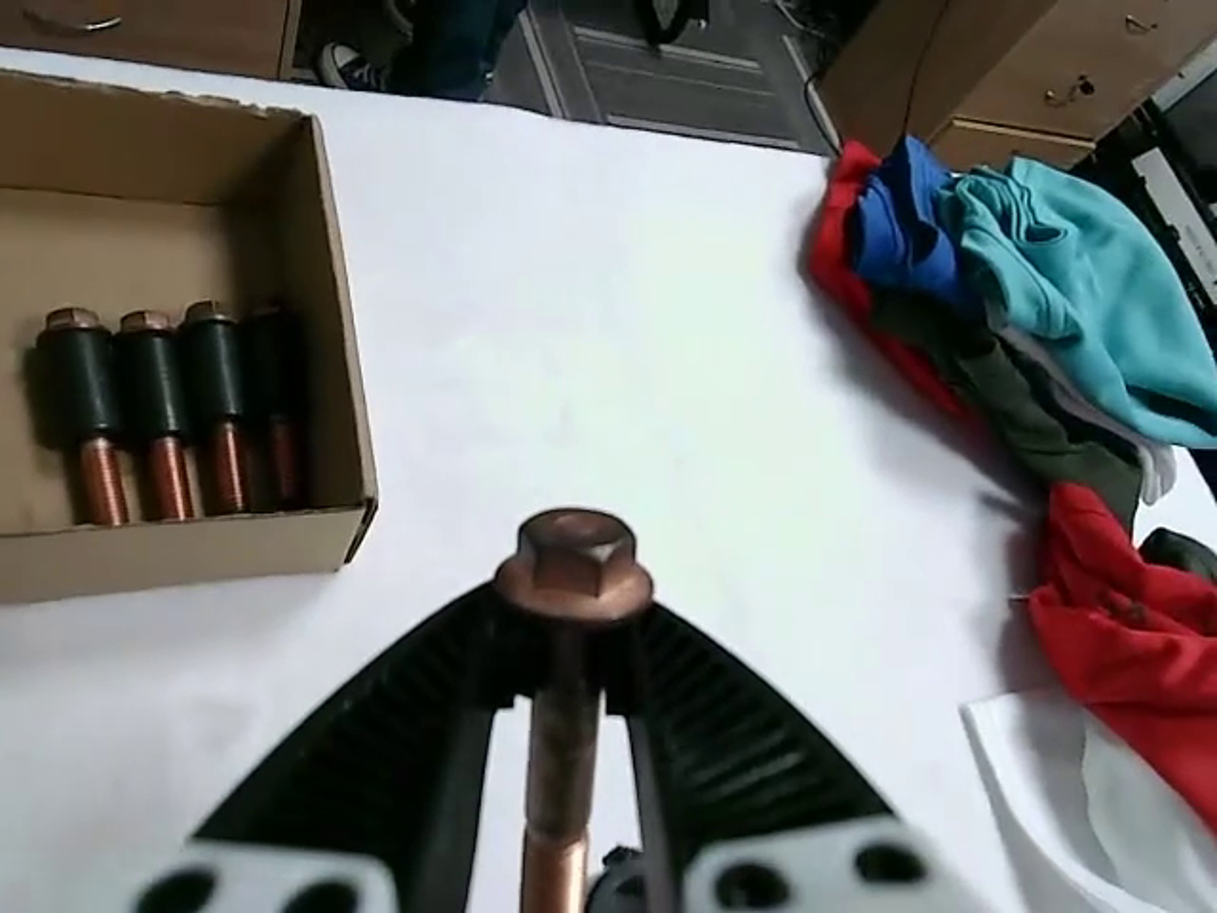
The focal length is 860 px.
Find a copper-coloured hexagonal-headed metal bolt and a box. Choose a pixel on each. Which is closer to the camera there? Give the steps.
Copper-coloured hexagonal-headed metal bolt: at (573, 569), depth ≈ 11.9 cm
Box: at (141, 198), depth ≈ 32.2 cm
Compare the depths: 11.9 < 32.2
Closer: copper-coloured hexagonal-headed metal bolt
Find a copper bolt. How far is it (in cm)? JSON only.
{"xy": [99, 457], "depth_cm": 26.6}
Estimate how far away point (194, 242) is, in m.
0.326
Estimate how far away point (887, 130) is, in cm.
173.6
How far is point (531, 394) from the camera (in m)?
0.362
